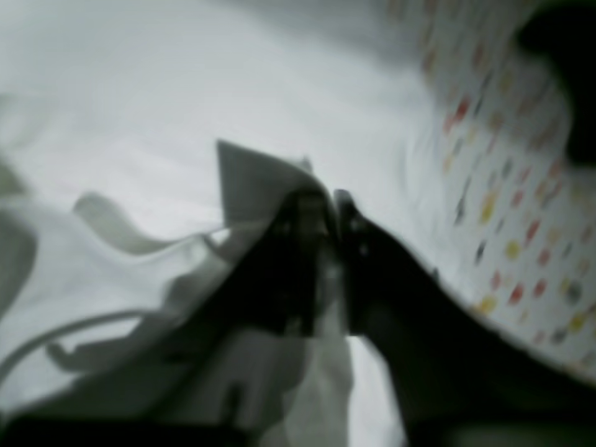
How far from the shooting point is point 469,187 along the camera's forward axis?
0.266 m

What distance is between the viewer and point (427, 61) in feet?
0.950

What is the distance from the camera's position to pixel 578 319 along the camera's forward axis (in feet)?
0.829

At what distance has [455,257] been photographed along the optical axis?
0.248 meters

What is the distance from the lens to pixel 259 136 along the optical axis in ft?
0.796

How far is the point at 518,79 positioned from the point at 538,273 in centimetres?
18.4

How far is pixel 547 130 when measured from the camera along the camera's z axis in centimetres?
29.7

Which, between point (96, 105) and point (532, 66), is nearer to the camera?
point (96, 105)

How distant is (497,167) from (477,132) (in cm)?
3.5

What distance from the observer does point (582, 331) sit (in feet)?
0.822

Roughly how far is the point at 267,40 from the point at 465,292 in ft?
0.789

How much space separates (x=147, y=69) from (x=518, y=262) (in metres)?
0.308

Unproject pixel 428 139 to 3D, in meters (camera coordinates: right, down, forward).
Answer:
(0.107, -0.069, 0.270)

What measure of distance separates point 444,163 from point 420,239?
0.227ft

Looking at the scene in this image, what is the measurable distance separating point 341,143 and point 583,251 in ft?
0.746

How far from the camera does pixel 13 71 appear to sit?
220mm

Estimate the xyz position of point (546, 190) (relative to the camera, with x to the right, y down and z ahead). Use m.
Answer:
(0.216, -0.029, 0.279)

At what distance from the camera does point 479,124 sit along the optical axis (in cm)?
28.3

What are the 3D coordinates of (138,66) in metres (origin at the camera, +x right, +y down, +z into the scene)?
(-0.106, -0.106, 0.237)
